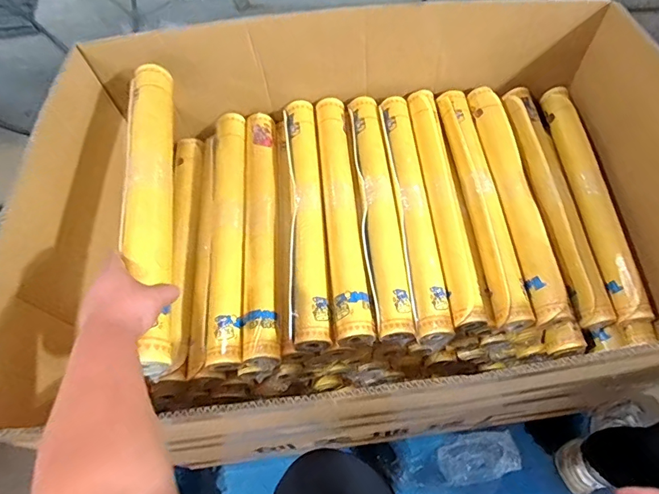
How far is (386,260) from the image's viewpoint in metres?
0.744

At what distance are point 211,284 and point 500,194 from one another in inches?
20.93

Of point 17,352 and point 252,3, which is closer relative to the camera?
point 17,352

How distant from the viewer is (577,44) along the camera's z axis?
81.6 centimetres

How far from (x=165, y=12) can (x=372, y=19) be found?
69.1 cm

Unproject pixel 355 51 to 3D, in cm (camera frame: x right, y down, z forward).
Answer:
(5.3, -36.4, 84.8)

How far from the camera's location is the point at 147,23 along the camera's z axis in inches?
48.66

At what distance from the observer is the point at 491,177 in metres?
0.804

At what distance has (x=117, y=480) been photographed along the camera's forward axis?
31.4 cm

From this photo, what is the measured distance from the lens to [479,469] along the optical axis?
0.920m

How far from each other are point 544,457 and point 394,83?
0.858 m

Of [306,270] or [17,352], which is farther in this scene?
[306,270]

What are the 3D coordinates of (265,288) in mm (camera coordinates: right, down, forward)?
(-102, 70, 757)

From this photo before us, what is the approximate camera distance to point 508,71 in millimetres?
858

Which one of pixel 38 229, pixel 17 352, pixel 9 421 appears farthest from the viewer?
pixel 38 229

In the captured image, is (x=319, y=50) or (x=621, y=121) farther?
(x=319, y=50)

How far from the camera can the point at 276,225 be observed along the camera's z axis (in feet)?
2.664

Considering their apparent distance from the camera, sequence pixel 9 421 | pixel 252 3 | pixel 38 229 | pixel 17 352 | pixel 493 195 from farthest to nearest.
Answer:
1. pixel 252 3
2. pixel 493 195
3. pixel 38 229
4. pixel 17 352
5. pixel 9 421

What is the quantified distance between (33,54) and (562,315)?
1478mm

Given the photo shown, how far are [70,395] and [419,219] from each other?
0.561m

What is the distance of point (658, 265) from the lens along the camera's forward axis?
2.469ft

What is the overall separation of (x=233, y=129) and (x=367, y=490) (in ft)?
2.213

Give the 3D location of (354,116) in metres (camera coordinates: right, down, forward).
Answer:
(0.053, -0.252, 0.881)
